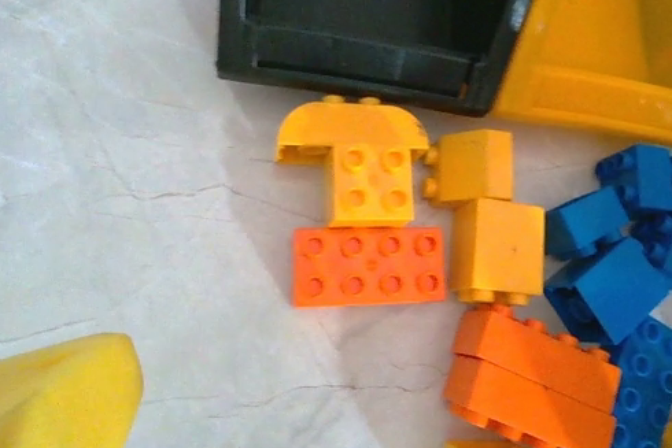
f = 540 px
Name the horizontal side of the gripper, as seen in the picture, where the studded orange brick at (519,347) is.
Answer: Right
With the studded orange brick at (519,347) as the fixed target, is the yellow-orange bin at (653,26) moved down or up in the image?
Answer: Down
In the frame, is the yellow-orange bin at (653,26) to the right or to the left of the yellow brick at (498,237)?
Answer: Right
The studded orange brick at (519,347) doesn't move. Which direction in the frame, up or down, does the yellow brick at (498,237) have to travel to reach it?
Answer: Down
